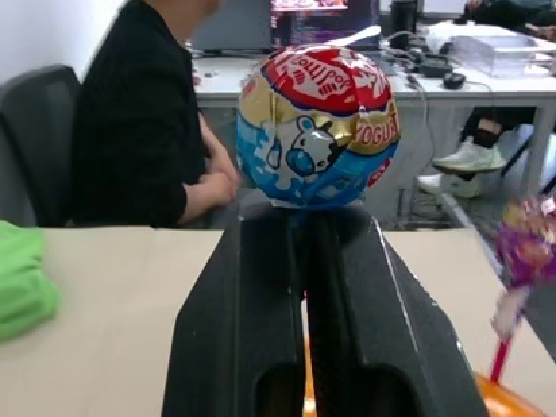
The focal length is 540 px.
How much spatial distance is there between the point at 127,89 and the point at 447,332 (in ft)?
2.764

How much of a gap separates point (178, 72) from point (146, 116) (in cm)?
9.7

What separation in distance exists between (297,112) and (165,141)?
0.822m

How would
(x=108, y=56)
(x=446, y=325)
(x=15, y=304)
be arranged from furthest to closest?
(x=108, y=56)
(x=15, y=304)
(x=446, y=325)

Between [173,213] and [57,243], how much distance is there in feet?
0.867

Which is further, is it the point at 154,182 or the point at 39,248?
the point at 154,182

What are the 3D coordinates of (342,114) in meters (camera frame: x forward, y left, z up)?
(0.079, -0.009, 0.014)

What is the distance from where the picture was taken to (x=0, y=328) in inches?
19.96

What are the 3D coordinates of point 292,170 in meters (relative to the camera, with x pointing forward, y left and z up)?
(0.082, -0.002, 0.006)

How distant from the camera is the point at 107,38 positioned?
0.872 m

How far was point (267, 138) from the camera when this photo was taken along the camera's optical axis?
3.22 inches

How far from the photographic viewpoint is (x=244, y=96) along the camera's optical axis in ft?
0.283

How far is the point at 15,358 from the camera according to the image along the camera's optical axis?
49.4 cm

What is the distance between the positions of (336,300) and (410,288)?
1.1 centimetres

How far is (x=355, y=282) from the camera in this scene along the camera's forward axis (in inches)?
2.83

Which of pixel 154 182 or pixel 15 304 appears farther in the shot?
pixel 154 182

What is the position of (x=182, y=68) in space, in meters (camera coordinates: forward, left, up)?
(0.901, 0.166, 0.244)

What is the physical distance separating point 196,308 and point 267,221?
18 millimetres

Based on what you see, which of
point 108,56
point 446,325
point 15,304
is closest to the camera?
point 446,325

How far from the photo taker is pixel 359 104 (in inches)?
3.17

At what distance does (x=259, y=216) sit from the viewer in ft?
0.276

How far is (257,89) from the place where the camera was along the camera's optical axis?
8.4 centimetres

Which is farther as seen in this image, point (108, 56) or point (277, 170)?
point (108, 56)
